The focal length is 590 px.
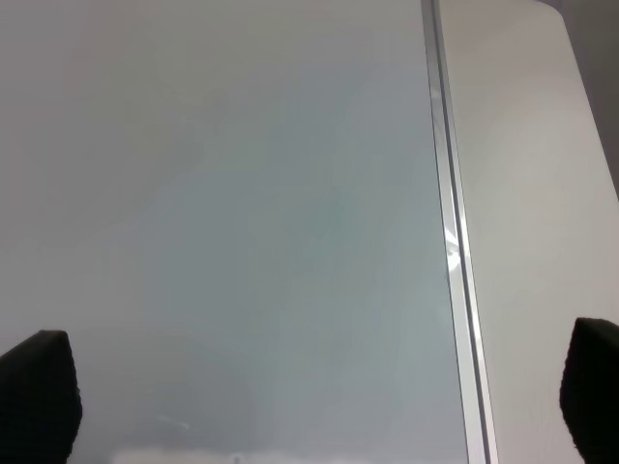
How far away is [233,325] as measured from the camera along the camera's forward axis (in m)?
0.397

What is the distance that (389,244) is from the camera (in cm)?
44.2

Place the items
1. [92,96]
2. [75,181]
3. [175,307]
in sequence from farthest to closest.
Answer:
1. [92,96]
2. [75,181]
3. [175,307]

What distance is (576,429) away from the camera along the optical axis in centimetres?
11.9

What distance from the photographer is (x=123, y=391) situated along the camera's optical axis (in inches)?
14.48

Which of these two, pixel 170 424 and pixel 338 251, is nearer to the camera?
pixel 170 424

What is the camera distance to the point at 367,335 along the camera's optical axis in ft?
1.321

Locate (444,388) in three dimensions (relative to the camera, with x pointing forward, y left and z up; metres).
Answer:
(0.389, -0.087, -0.102)

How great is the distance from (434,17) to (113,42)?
30.5cm

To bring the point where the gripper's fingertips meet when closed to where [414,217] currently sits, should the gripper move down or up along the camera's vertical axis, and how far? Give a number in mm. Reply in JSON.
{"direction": "up", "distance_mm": 42}

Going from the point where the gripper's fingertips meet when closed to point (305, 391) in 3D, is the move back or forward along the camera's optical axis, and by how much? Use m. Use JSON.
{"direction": "forward", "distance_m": 0.258}

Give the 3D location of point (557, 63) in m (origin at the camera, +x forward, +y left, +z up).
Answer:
(0.565, -0.233, 0.161)

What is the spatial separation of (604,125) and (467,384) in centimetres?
28.9

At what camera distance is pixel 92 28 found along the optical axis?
21.11 inches

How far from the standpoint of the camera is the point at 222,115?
0.492 metres

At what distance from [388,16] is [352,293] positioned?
307 mm

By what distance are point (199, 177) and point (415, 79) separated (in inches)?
8.62

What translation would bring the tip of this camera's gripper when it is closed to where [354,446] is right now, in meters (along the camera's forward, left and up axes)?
(0.243, -0.024, -0.101)

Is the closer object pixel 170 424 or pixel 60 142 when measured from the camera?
pixel 170 424

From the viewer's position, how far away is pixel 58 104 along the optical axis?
483mm

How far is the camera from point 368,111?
0.510 metres

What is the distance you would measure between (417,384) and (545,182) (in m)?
0.211

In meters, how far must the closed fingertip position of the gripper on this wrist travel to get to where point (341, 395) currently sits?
0.270

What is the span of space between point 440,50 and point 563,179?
0.549 feet

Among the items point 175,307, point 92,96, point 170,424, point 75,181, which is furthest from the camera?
point 92,96

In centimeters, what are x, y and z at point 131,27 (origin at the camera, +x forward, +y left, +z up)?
(54.1, 16.4, 18.7)

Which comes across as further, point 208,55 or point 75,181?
point 208,55
